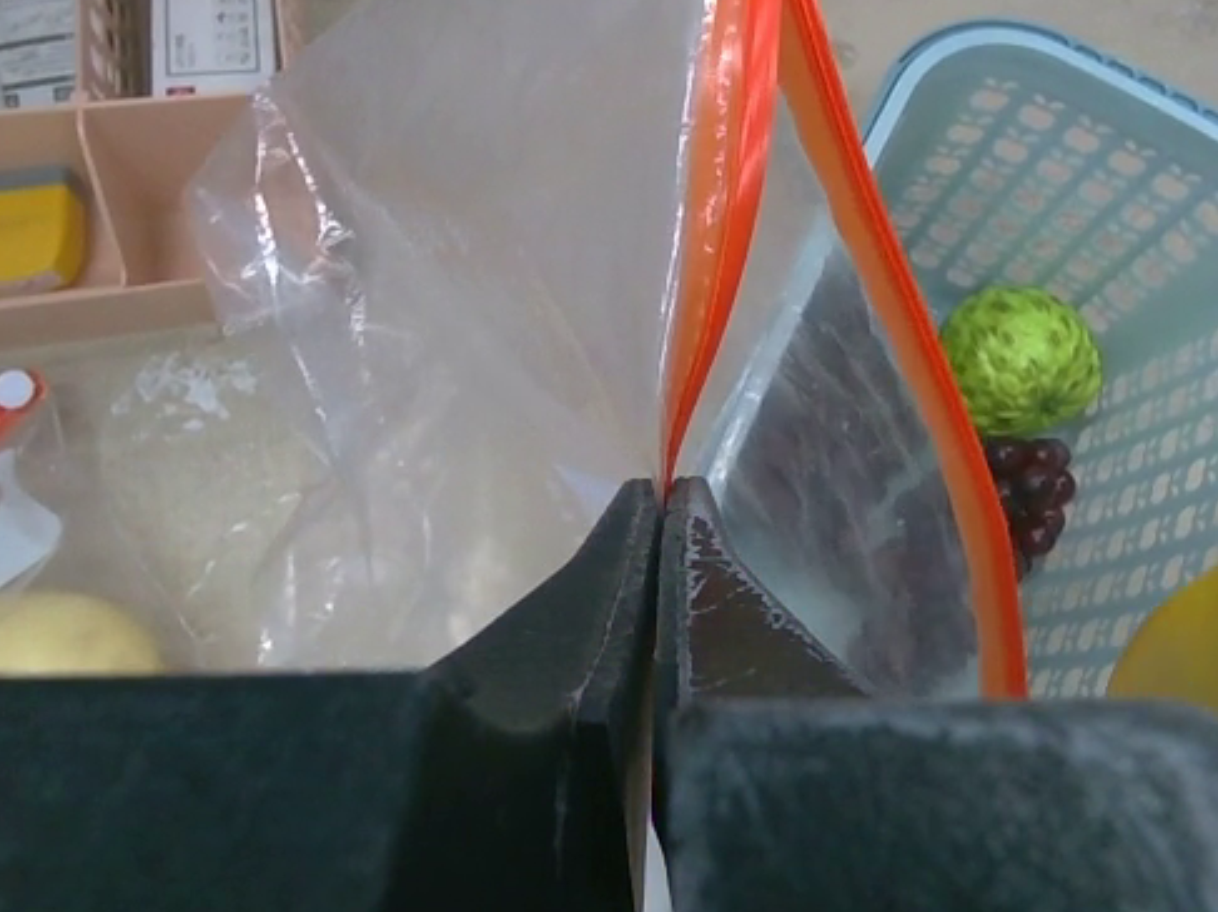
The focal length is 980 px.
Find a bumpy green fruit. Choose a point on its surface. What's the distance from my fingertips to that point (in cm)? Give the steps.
Where the fingertips would meet: pixel (665, 498), depth ≈ 14.8 cm
Bumpy green fruit: pixel (1026, 362), depth ≈ 44.7 cm
Ahead = object depth − fingertip depth = 44.7 − 14.8 = 29.9 cm
Right of the fingertips ≈ 14.9 cm
Down from the fingertips ≈ -1.2 cm
Distance = √(ahead² + right² + down²) = √(29.9² + 14.9² + (-1.2)²) = 33.4 cm
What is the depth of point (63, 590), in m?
0.373
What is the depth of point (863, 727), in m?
0.032
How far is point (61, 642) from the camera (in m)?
0.336
